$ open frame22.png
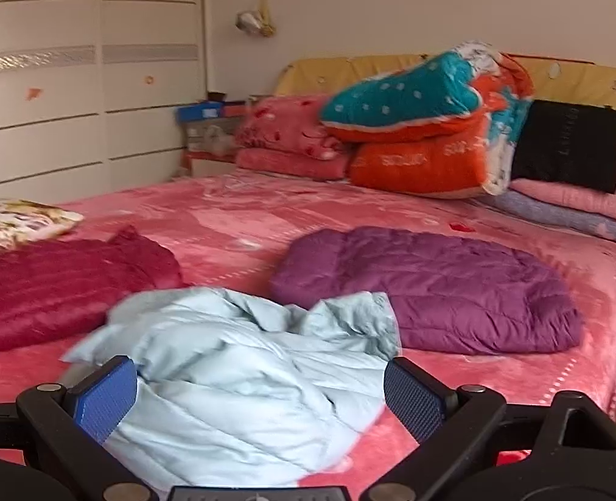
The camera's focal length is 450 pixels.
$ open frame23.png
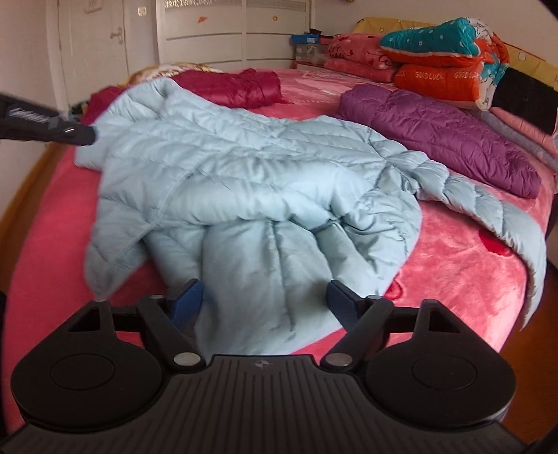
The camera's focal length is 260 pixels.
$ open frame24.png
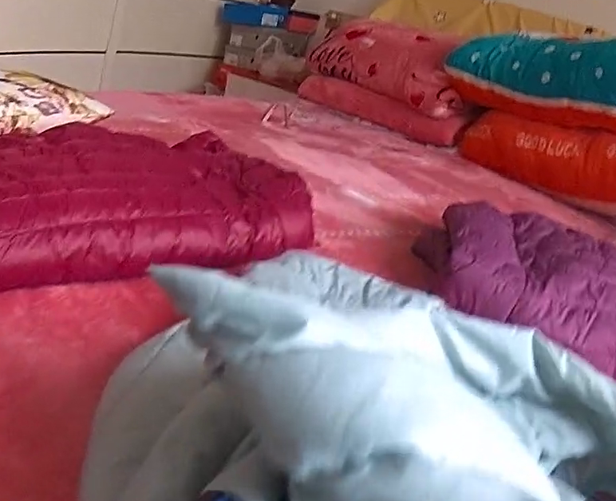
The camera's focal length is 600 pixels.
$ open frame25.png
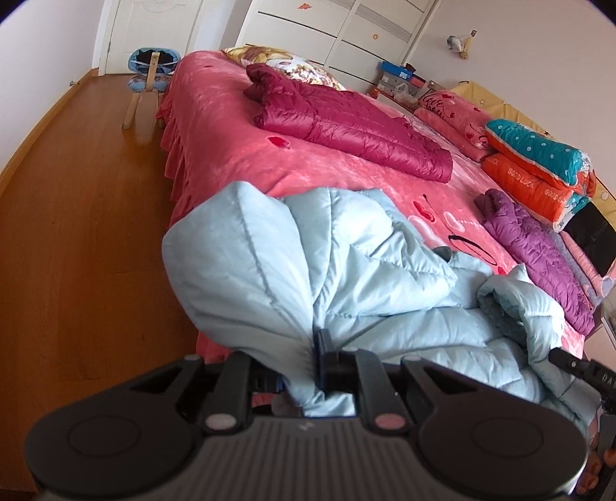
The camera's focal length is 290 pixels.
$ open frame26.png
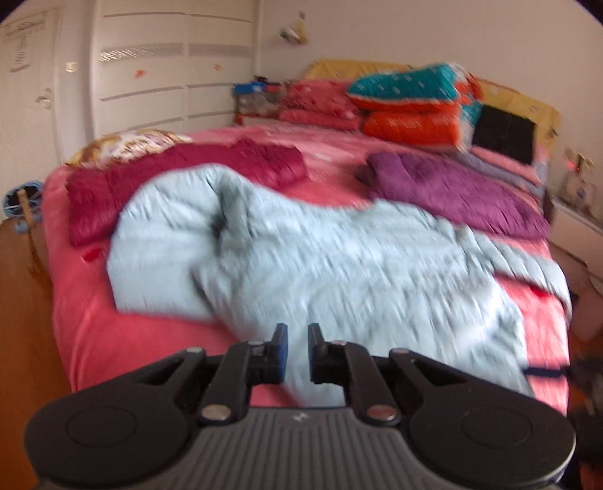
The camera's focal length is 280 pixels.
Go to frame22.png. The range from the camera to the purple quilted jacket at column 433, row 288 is 0.65 meters.
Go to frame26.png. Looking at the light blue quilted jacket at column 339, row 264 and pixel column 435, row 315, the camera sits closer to pixel column 435, row 315.
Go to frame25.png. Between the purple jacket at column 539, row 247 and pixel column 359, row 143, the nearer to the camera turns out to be pixel column 359, row 143.
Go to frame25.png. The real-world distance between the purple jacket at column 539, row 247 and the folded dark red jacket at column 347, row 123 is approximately 0.59 meters.
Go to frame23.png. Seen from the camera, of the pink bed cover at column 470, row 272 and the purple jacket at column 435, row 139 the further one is the purple jacket.
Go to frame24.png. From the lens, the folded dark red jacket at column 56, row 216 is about 0.48 meters away.
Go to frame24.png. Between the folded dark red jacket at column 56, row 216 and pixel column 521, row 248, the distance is 0.53 meters.
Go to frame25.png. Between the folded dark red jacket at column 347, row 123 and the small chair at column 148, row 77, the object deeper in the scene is the small chair.
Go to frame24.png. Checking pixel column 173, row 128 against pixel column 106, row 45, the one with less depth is pixel column 173, row 128.
